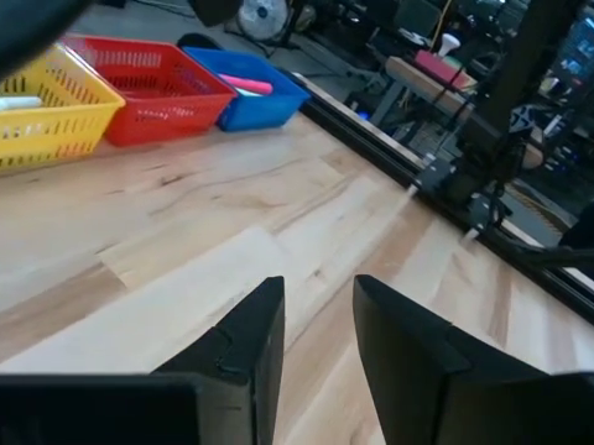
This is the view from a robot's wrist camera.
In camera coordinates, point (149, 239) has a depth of 0.297 m.
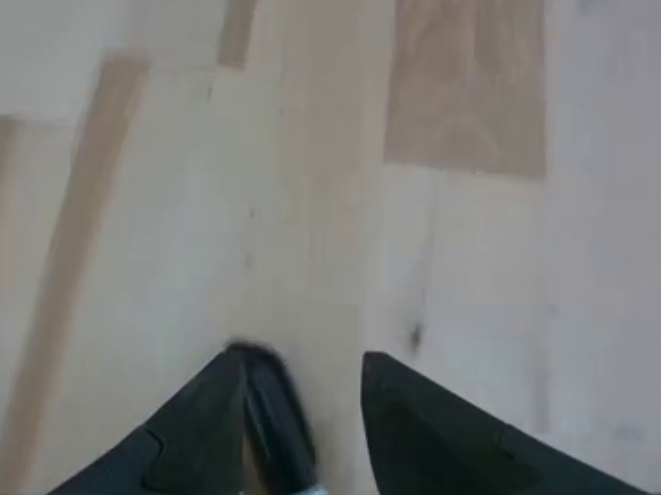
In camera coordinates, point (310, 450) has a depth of 0.137 m.
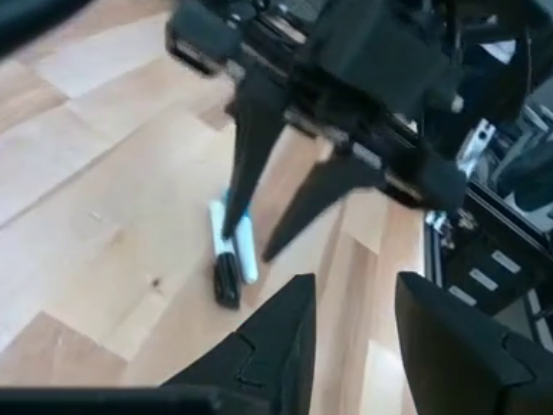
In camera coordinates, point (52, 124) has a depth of 0.309 m.
